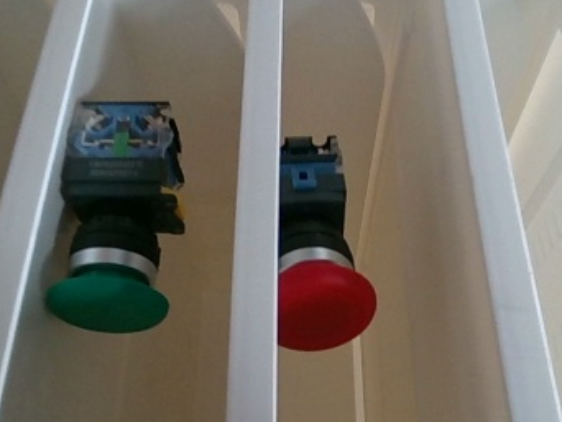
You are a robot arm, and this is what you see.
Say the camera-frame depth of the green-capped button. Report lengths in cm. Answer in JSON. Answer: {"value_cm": 20.0}
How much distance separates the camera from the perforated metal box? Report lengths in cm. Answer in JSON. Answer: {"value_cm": null}
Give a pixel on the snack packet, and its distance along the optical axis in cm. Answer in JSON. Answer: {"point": null, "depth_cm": null}
